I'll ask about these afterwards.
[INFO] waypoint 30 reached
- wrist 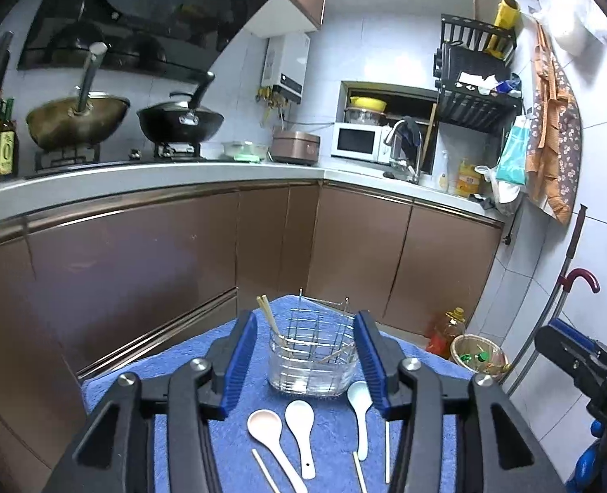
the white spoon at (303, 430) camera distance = 0.308 meters
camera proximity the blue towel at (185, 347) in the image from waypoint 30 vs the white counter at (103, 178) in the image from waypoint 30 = The white counter
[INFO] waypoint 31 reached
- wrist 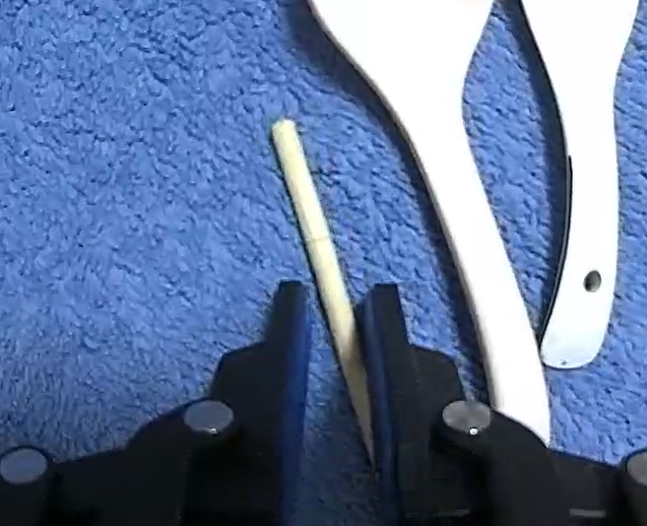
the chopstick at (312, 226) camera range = 0.127 meters
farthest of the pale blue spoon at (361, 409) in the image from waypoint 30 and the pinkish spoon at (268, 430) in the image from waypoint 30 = The pale blue spoon
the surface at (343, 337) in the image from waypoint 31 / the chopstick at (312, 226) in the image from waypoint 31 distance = 0.024 meters
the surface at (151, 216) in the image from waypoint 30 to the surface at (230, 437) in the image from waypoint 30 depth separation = 0.170 meters
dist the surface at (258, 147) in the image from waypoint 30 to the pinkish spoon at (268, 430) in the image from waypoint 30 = 1.168 meters
